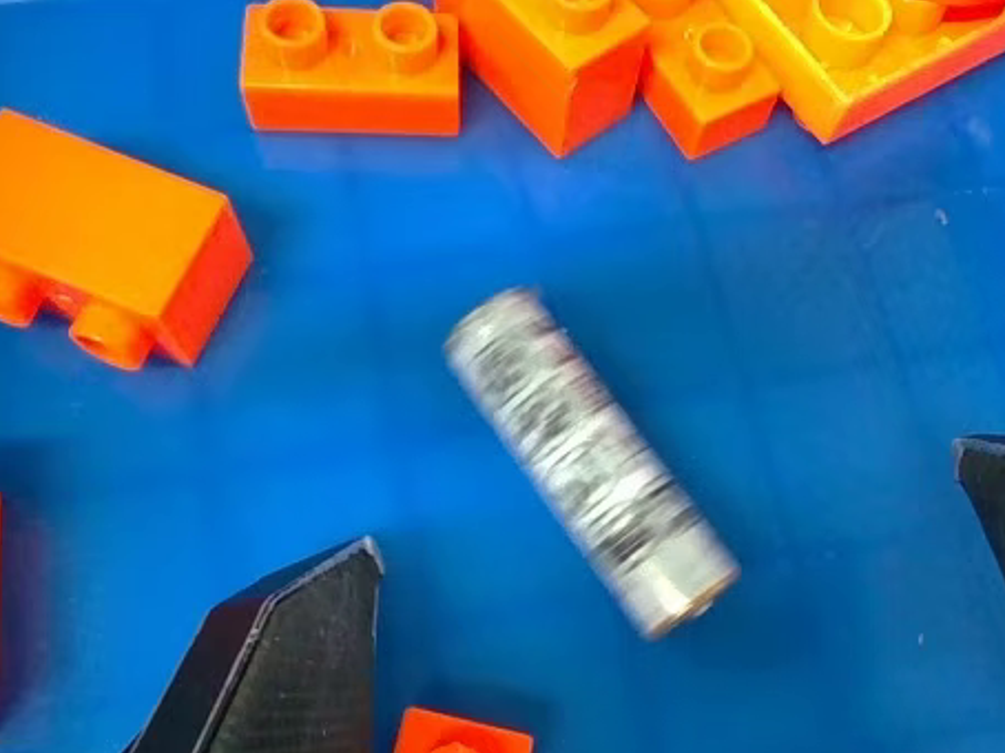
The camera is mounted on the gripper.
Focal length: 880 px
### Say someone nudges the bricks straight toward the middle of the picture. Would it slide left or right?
right

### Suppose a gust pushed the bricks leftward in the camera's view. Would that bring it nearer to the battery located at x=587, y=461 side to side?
no

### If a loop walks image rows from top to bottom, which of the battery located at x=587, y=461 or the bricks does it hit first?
the bricks

